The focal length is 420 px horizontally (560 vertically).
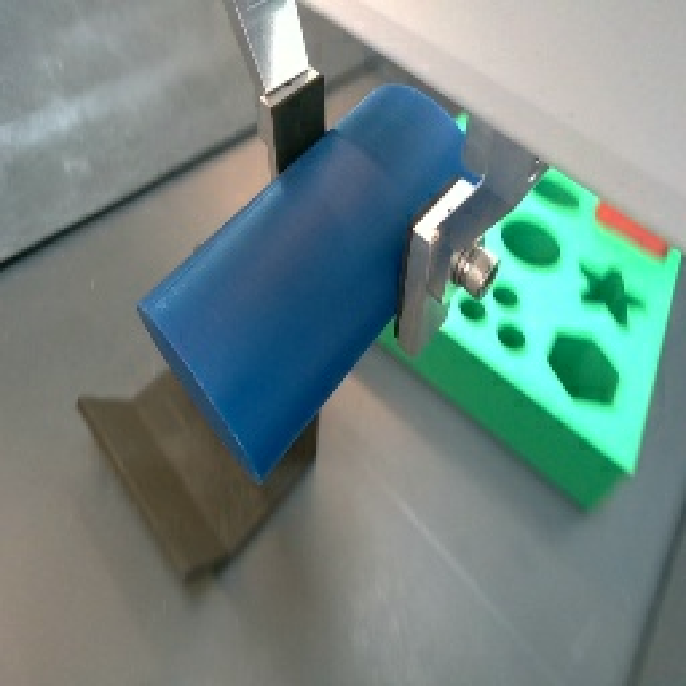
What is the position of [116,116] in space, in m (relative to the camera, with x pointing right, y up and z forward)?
(-0.218, 0.170, 0.414)

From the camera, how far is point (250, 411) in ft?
0.358

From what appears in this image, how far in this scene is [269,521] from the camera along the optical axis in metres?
0.279

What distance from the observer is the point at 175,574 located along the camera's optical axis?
10.18 inches

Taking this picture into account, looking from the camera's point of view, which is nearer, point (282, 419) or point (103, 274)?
point (282, 419)

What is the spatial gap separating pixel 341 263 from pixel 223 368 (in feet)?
0.128

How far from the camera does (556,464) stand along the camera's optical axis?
0.297 metres

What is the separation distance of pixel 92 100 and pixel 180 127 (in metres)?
0.083

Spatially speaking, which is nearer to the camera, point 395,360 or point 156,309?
point 156,309

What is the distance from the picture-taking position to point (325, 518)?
283 mm

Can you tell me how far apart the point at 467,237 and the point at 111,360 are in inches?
12.06

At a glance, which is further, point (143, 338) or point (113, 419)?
point (143, 338)

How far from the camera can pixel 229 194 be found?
44.1 cm

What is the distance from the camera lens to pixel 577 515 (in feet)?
0.974

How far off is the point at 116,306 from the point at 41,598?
0.580 feet

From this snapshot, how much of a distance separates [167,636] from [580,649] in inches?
9.83

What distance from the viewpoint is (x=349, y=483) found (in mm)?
297

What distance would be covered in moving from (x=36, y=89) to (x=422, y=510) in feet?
1.422

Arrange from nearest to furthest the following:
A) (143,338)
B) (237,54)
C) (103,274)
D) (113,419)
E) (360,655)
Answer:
(360,655) < (113,419) < (143,338) < (103,274) < (237,54)

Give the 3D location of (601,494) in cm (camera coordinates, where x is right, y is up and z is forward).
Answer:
(18.2, -7.8, 28.4)

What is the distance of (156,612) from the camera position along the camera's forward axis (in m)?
0.248

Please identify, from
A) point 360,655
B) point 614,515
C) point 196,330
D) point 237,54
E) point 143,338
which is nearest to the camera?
point 196,330

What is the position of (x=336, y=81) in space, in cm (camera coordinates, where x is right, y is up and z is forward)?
(0.2, 26.8, 56.9)
